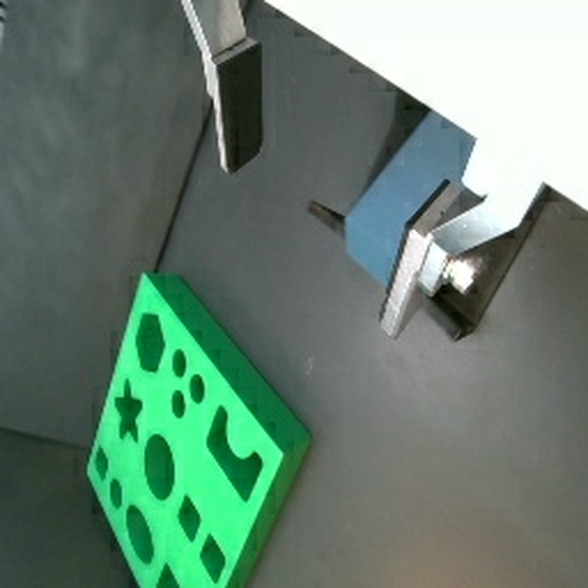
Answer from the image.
What's the depth to the surface at (403,556)? No need to be exact.
29 cm.
Is the surface at (391,426) nearer to the camera than the surface at (513,472), or the other way round?
The surface at (513,472) is nearer the lens.
Report the depth value at the surface at (24,44). No need to be exact.
Roughly 37 cm.
Say whether the surface at (274,37) is located less than 20 cm from the camera that shot this. Reply YES or NO.
NO
What's the camera's distance to the surface at (444,513)? No need to be exact.
Estimated at 28 cm.
So how far away from us is the surface at (451,478) in this picture? No need to be exact.
Depth: 27 cm.
